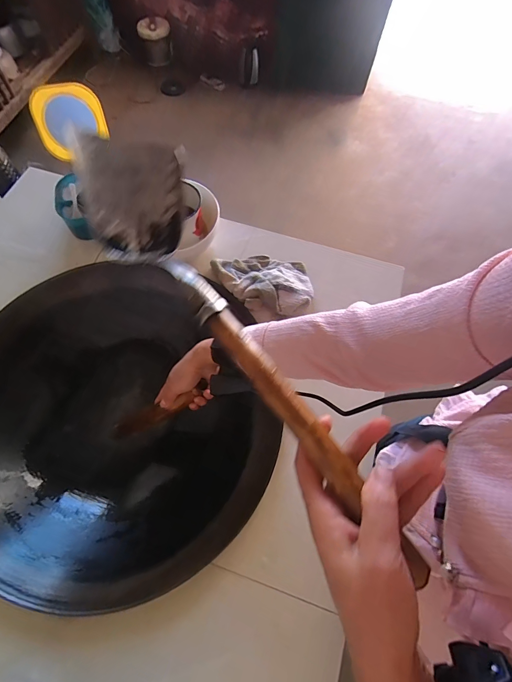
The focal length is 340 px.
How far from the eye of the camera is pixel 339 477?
23.3 cm

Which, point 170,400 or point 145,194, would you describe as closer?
point 145,194

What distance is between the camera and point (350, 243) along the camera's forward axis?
175.8cm

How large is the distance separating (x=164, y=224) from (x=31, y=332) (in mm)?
474

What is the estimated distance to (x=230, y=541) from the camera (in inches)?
20.30

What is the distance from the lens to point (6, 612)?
45.7 centimetres

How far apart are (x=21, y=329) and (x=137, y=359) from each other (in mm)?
225

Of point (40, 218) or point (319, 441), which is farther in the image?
point (40, 218)

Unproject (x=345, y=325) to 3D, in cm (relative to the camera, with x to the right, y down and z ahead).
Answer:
(9.2, -1.7, 36.4)

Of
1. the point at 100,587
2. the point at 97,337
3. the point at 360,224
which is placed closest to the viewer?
the point at 100,587

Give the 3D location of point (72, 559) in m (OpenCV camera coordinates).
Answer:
(-0.284, 0.336, 0.514)

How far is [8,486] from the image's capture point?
554mm

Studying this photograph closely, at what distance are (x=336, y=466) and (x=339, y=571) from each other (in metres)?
0.06

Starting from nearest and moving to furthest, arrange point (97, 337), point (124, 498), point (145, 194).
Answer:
1. point (145, 194)
2. point (124, 498)
3. point (97, 337)

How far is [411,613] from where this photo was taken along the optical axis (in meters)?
0.20

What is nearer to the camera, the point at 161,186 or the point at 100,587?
the point at 161,186

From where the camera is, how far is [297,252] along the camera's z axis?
2.330 ft

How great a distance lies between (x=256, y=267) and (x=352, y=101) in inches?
91.52

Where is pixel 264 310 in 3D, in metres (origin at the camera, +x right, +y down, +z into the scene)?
(0.014, -0.059, 0.647)

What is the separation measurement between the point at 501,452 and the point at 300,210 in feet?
5.46

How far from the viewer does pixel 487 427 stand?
0.747 feet

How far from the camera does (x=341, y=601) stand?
0.20 m

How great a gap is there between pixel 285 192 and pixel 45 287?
1348mm
